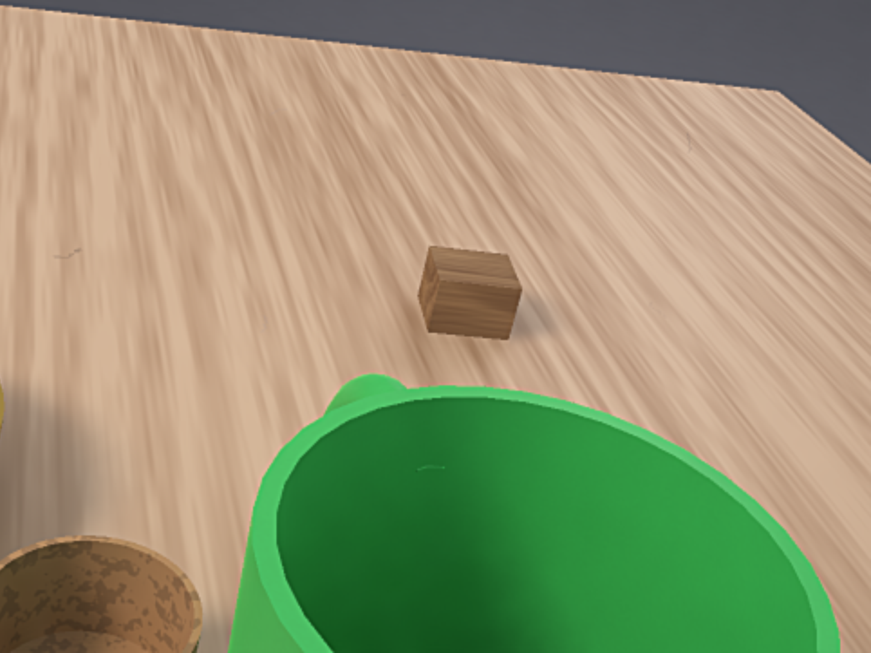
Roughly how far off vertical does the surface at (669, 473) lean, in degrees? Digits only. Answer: 0
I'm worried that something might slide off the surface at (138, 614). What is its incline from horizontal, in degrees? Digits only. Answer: 87
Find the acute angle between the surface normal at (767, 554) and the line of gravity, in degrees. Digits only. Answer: 90
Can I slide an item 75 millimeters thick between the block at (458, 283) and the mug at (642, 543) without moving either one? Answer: yep
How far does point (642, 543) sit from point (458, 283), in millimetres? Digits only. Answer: 187
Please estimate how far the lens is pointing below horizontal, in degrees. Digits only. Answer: 29
